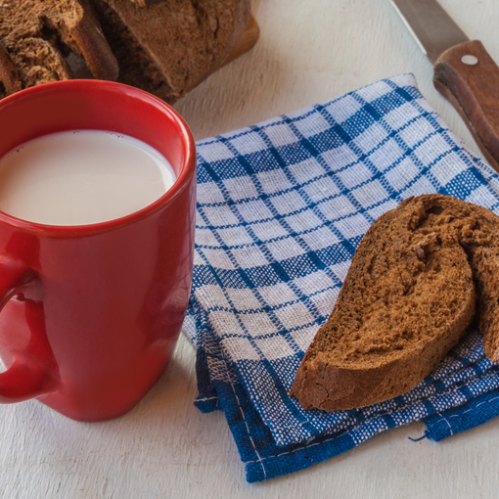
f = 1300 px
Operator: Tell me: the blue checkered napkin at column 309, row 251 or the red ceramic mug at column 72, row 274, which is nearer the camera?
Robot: The red ceramic mug
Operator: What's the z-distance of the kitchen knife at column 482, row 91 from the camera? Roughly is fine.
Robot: 60 centimeters
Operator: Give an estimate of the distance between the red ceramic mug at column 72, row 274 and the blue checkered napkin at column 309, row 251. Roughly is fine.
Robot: 14 centimeters
